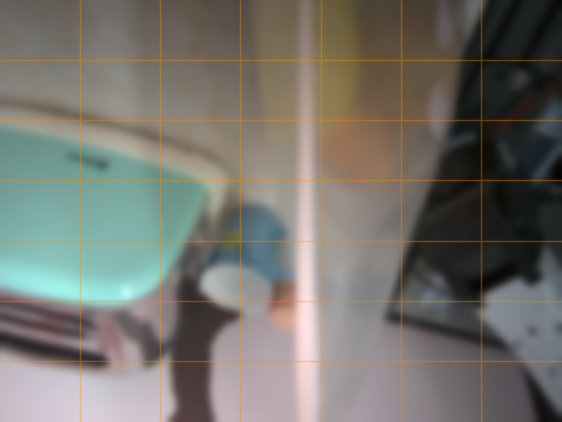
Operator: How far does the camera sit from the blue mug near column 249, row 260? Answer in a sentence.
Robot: The distance from the camera to the blue mug near column 249, row 260 is 433 mm.
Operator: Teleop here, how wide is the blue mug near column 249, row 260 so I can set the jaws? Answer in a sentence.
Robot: Edge to edge, the blue mug near column 249, row 260 spans 69 mm.
